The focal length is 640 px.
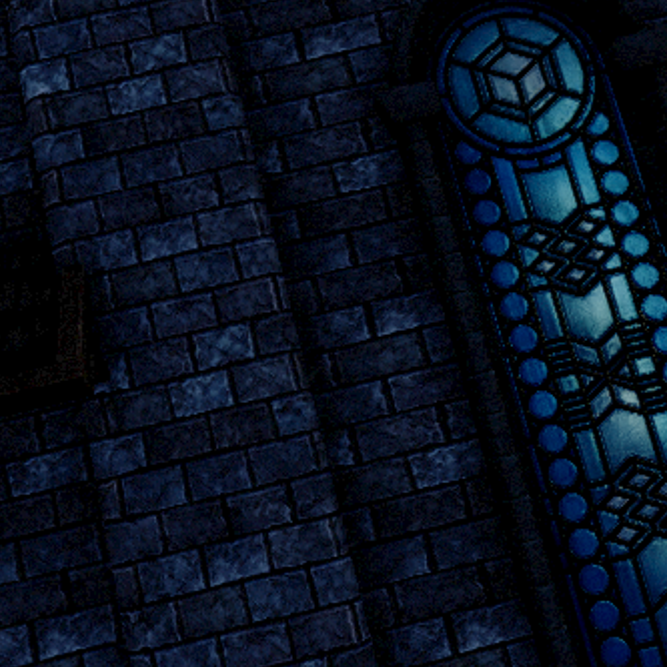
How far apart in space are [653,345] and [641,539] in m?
0.94

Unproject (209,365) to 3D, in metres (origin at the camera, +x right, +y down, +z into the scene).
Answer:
(-0.57, 0.15, 2.88)

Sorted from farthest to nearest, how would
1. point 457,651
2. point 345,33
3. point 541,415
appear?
point 345,33, point 541,415, point 457,651

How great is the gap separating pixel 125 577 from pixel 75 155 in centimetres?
197

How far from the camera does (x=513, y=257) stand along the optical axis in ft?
10.8

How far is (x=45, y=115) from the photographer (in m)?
3.03

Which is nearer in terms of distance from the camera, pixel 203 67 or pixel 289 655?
pixel 289 655

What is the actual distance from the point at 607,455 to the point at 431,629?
118 cm

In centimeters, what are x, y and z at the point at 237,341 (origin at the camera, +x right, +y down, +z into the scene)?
(-45, 4, 291)

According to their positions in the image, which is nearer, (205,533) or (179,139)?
(205,533)

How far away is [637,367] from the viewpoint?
10.7 feet

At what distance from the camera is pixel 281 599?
2742 millimetres

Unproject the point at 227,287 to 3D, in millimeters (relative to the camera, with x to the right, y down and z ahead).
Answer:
(-500, -211, 2946)

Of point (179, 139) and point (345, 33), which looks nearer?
point (179, 139)

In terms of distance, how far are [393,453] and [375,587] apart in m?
0.62

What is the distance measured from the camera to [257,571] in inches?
108

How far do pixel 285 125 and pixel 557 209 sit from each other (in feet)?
4.78

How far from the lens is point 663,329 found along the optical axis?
10.8ft

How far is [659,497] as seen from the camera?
3152 mm

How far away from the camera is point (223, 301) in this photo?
2.93m

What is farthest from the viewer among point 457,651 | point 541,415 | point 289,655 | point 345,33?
point 345,33

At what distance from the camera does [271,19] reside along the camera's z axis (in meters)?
3.41

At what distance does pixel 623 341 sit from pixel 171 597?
246 centimetres
